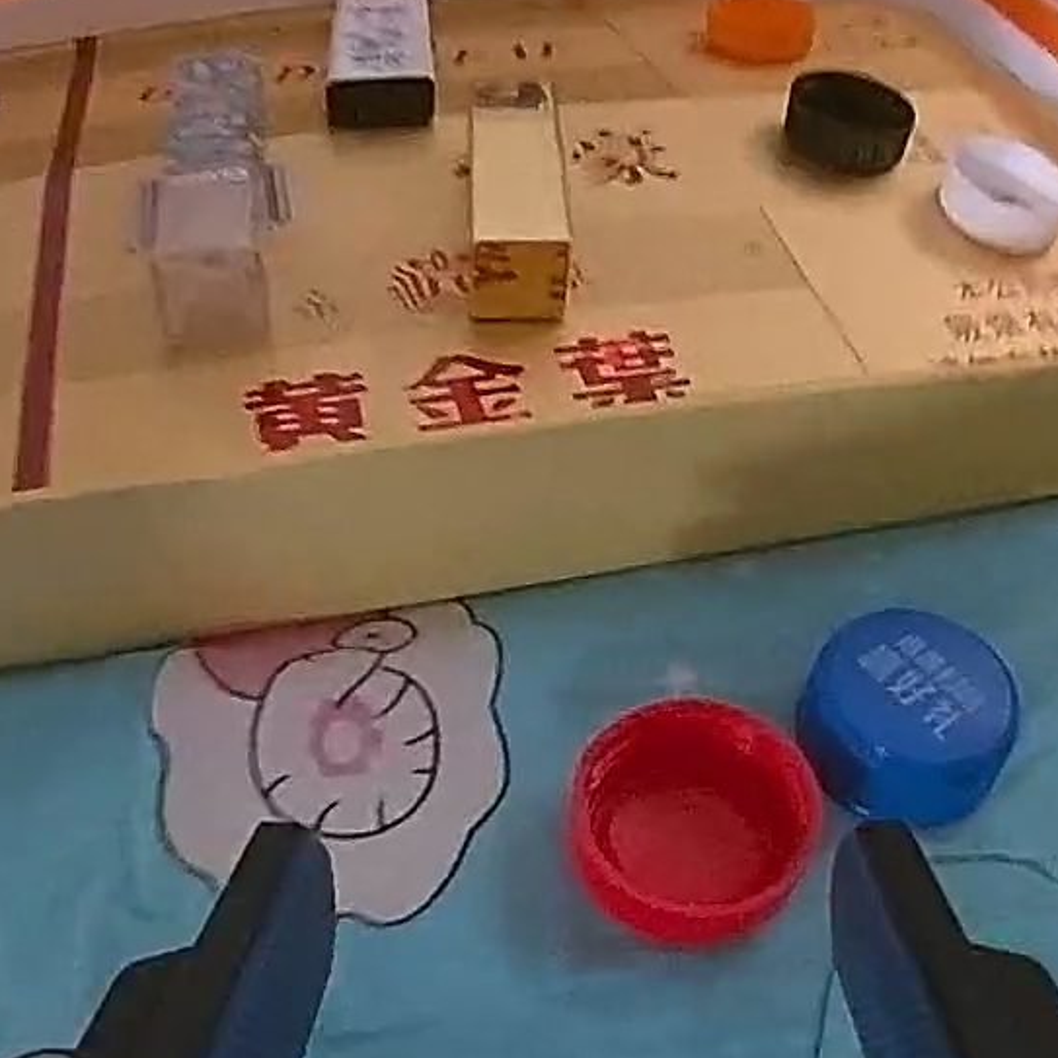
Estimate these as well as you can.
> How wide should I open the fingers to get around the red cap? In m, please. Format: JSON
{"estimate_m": 0.031}
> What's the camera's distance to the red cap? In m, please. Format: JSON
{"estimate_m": 0.152}
